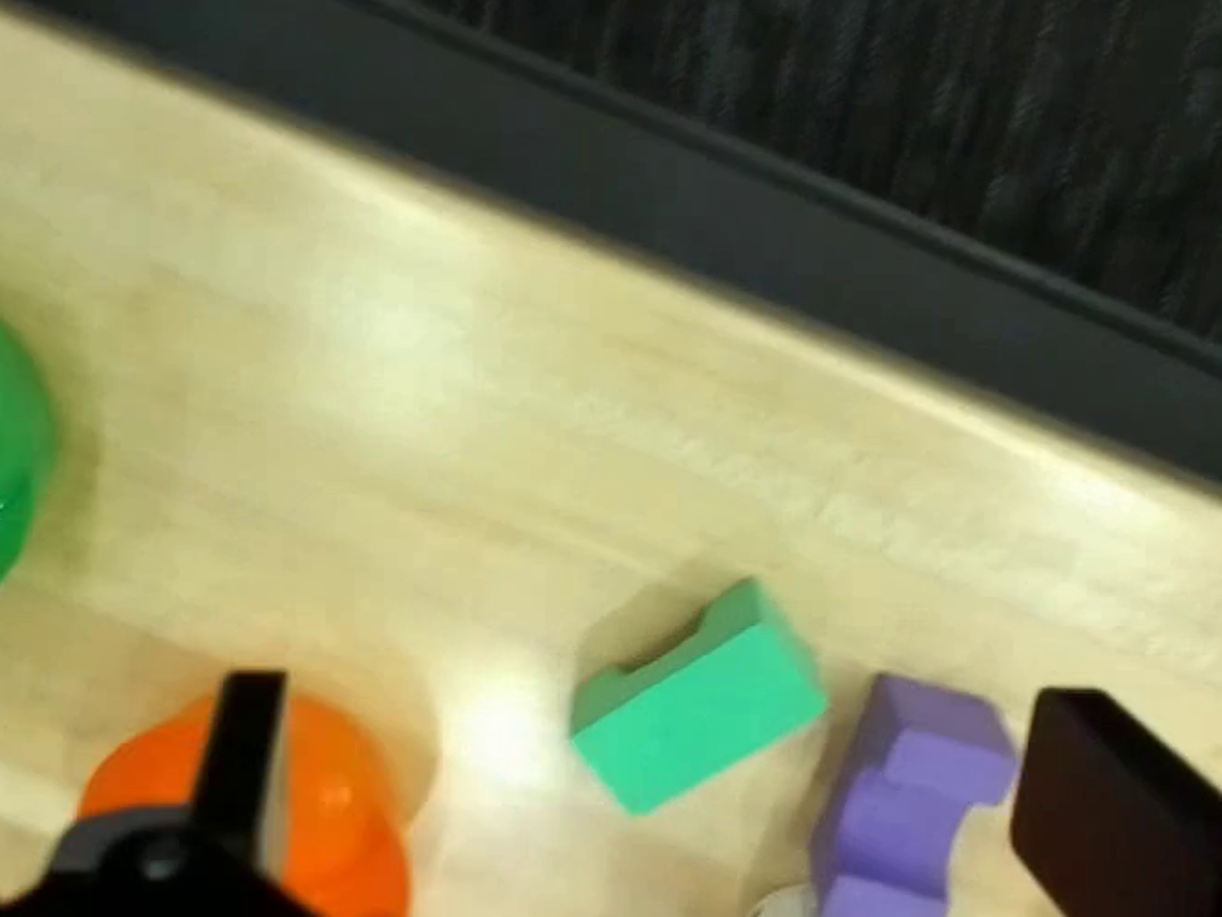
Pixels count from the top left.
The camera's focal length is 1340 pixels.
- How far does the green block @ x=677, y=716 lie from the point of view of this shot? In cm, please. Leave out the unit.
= 42.2
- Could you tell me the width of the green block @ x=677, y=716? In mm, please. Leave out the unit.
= 41
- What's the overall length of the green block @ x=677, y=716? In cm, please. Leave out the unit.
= 7.7
